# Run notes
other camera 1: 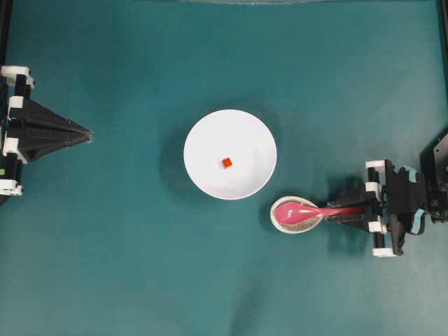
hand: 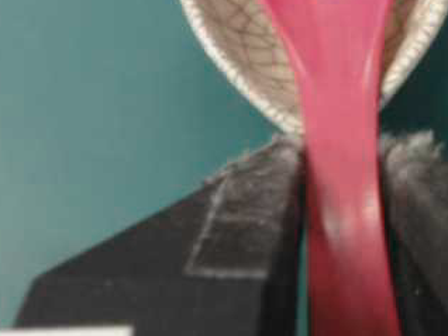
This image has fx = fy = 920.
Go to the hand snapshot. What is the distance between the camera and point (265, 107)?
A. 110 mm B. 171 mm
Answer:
B
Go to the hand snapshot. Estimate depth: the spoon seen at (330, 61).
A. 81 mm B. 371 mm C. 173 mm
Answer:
C
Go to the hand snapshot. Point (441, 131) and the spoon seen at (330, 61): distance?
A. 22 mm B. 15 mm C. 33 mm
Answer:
C
